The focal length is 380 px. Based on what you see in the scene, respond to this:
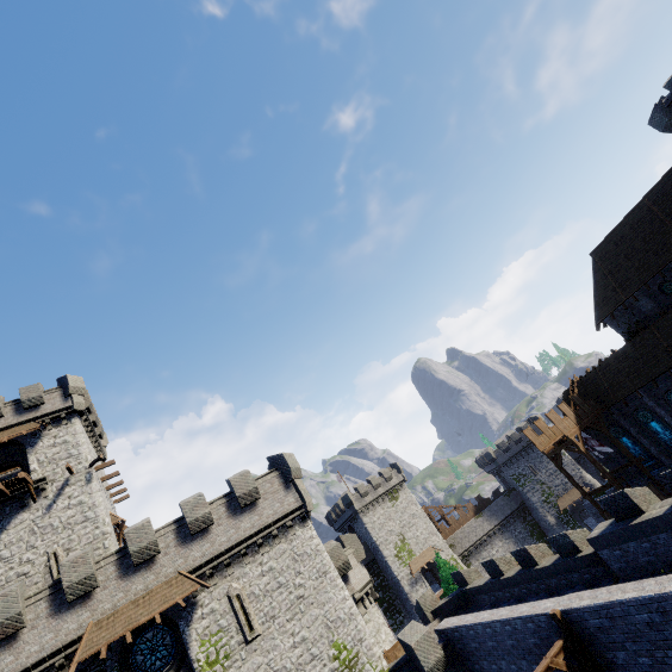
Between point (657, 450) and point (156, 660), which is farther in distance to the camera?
point (657, 450)

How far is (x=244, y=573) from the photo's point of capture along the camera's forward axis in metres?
21.2

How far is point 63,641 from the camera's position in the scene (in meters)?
17.3

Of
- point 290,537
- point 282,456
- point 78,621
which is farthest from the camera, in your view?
point 282,456

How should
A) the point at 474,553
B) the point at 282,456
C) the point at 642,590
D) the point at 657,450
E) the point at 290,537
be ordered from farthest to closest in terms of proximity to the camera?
the point at 474,553 → the point at 657,450 → the point at 282,456 → the point at 290,537 → the point at 642,590

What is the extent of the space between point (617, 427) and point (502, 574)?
21.2 metres

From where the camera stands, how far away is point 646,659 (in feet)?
39.8

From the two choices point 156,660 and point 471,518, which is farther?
point 471,518

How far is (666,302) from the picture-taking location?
32.3 metres

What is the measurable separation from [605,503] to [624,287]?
25498mm

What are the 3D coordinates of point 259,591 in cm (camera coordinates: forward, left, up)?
(2086, 429, -1403)

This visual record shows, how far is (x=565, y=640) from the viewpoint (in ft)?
45.3

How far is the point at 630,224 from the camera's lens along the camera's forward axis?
34665 mm

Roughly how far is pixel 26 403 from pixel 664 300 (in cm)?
5119

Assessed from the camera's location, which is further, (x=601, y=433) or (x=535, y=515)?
(x=535, y=515)

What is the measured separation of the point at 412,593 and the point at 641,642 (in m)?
47.4

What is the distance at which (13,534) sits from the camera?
23.7 metres

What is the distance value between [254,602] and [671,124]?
42072 millimetres

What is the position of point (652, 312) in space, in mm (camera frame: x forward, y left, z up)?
(33107, -26500, 1948)

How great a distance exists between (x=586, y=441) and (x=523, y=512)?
37287 millimetres

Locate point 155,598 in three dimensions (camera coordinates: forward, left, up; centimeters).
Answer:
(1887, 911, -1319)

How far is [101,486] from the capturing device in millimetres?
29010

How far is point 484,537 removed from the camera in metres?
60.5
